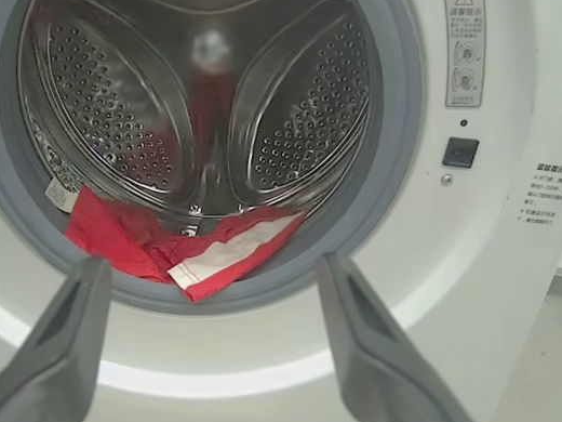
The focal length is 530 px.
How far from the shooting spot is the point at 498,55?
328 millimetres

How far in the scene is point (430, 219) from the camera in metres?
0.378

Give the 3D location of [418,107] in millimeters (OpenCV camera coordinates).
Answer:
(85, -65, 346)

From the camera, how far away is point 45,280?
390 millimetres

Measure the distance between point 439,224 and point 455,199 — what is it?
20mm

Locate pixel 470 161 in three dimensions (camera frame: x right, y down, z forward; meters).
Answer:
(0.120, -0.032, 0.360)

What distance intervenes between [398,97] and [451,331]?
18.7cm

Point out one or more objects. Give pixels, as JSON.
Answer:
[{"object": "clothes", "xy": [183, 247]}]

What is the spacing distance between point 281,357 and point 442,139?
0.657 feet

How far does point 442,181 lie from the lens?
1.206 feet

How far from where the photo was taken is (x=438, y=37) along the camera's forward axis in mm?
327

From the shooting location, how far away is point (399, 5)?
1.032 ft

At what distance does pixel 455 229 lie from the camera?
381 mm

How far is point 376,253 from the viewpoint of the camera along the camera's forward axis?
391mm

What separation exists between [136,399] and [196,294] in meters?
0.114
